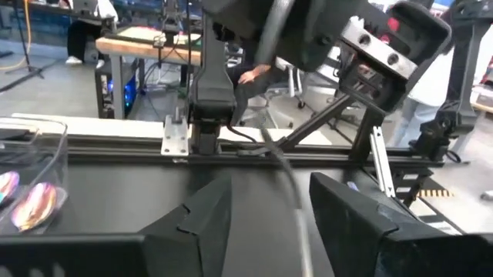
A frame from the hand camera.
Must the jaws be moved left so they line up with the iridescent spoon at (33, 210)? Yep
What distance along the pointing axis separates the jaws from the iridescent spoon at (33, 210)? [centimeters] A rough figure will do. Looks like 15 cm.
